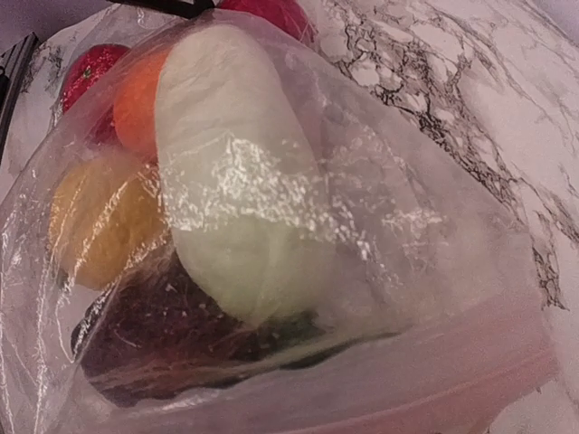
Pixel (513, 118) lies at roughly 19.6 cm from the camera.
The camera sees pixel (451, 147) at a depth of 19.1 cm.
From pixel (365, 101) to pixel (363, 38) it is 7.9 cm.
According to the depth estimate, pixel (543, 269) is 15.4 cm from the camera.
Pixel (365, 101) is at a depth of 21.0 cm.
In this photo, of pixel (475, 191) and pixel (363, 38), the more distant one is pixel (363, 38).
